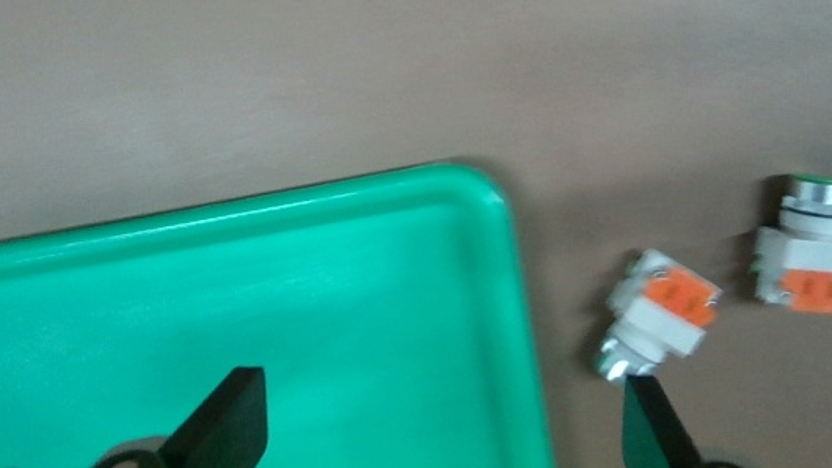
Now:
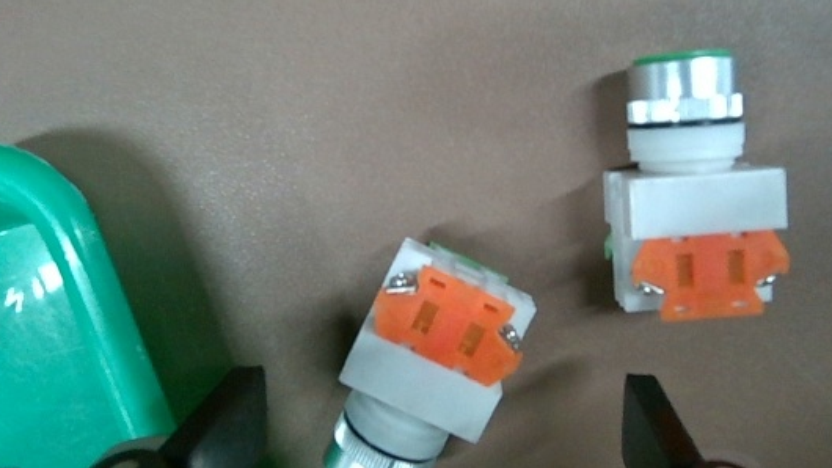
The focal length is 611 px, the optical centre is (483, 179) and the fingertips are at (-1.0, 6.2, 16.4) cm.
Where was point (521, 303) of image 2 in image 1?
[717, 290]
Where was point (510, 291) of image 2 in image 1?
[709, 283]
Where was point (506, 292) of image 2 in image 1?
[710, 284]
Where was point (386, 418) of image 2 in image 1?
[643, 339]
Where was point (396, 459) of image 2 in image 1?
[647, 360]
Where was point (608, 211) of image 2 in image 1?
[761, 248]
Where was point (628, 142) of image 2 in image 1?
[780, 215]
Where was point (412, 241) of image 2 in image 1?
[661, 250]
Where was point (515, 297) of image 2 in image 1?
[714, 286]
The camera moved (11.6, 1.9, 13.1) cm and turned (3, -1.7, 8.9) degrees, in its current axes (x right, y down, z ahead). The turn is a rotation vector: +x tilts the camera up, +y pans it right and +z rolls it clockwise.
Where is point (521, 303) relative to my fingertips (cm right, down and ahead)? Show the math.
Match in image 1: (717, 290)
Lens distortion: small
With the camera's turn undone = (717, 290) rotated by (-3, 1.7, -8.9) degrees = (758, 285)
Parallax in x = 758 - 521 = 237 px
Pixels from centre = 758 - 483 = 275 px
Depth = (focal length * move right - pixels from centre * move ahead) / parallax = (611 * 11.6 - 275 * 13.1) / 237 = (7087.6 - 3602.5) / 237 = 3485.1 / 237 = 14.7 cm
Right of the camera = (x - centre x) * depth / focal length = (521 - 483) * 14.7 / 611 = 0.9 cm
Down from the camera = (y - centre y) * depth / focal length = (303 - 179) * 14.7 / 611 = 3.0 cm
From the fingertips = (right, down, depth) - fingertips = (0.9, 3.0, 14.7) - (-1.0, 6.2, 16.4) = (1.9, -3.2, -1.7) cm
Between the fingers? no
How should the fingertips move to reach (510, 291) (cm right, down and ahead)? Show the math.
Match in image 1: (709, 283)
Lens distortion: small
With the camera's turn undone = (709, 283) rotated by (-3, 1.7, -8.9) degrees = (748, 279)
Parallax in x = 748 - 510 = 238 px
Pixels from centre = 748 - 483 = 265 px
Depth = (focal length * move right - pixels from centre * move ahead) / parallax = (611 * 11.6 - 265 * 13.1) / 238 = (7087.6 - 3471.5) / 238 = 3616.1 / 238 = 15.2 cm
Right of the camera = (x - centre x) * depth / focal length = (510 - 483) * 15.2 / 611 = 0.7 cm
Down from the camera = (y - centre y) * depth / focal length = (291 - 179) * 15.2 / 611 = 2.8 cm
From the fingertips = (right, down, depth) - fingertips = (0.7, 2.8, 15.2) - (-1.0, 6.2, 16.4) = (1.7, -3.4, -1.2) cm
Between the fingers? no
